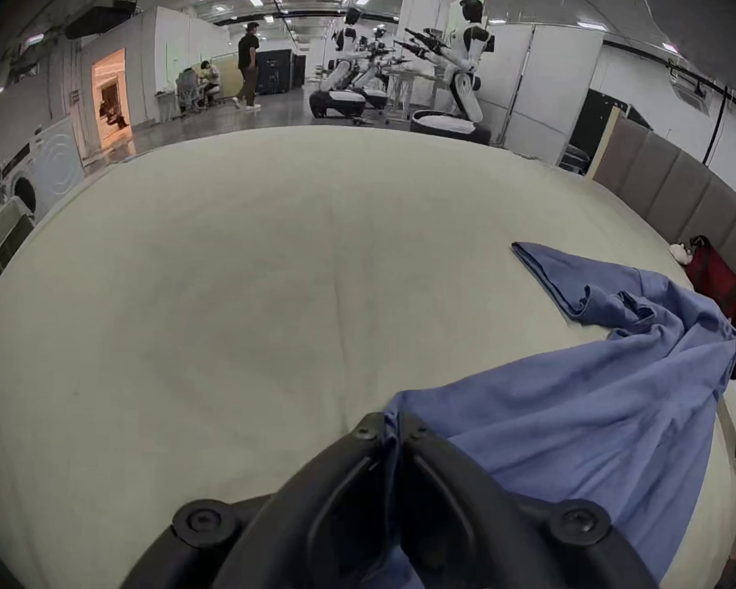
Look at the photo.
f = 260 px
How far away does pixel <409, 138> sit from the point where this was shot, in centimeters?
59.2 cm.
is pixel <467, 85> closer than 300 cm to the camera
Yes.
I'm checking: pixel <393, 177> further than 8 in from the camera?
Yes.
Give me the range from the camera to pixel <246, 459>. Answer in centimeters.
10.5 cm.
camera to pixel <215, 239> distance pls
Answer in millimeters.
224 mm.
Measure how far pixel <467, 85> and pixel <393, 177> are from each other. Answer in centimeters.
220.5 cm.
